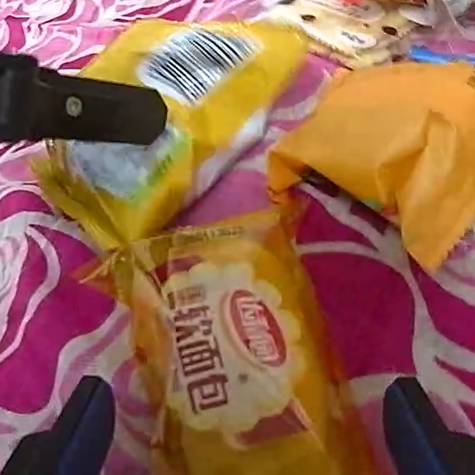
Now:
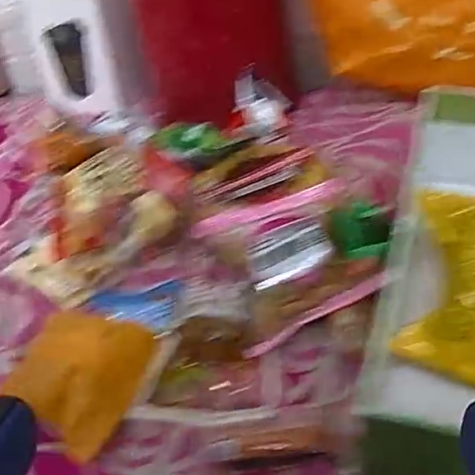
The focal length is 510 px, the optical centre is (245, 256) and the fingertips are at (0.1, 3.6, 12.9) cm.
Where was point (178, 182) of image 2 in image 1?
out of view
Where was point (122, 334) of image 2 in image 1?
out of view
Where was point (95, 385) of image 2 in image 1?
[458, 149]
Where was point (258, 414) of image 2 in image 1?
out of view
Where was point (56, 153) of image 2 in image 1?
out of view
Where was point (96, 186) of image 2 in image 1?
out of view
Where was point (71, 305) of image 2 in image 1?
[368, 61]
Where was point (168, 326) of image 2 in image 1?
out of view
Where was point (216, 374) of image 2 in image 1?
out of view
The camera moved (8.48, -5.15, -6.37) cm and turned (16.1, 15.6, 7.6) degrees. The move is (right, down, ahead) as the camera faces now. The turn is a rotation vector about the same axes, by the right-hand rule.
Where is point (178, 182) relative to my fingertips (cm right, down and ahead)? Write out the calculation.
Same point in image 1: out of view, so can't triangulate
Depth ≈ 28.1 cm
Right of the camera = (x − centre x) × depth ÷ focal length = (178 − 245) × 28.1 ÷ 510 = -3.7 cm
Down from the camera = (y − centre y) × depth ÷ focal length = (182 − 256) × 28.1 ÷ 510 = -4.1 cm
Offset = (right, down, depth) − fingertips = (-3.7, -4.1, 28.1) − (0.1, 3.6, 12.9) = (-3.8, -7.7, 15.2) cm
Between the fingers? no
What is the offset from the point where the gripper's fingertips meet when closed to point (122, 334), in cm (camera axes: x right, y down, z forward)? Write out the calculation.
Same point in image 1: out of view, so can't triangulate
Depth ≈ 22.3 cm
Right of the camera ≈ -5.5 cm
Down from the camera ≈ 3.5 cm
Offset = (right, down, depth) − fingertips = (-5.5, 3.5, 22.3) − (0.1, 3.6, 12.9) = (-5.6, -0.1, 9.4) cm
Between the fingers? no
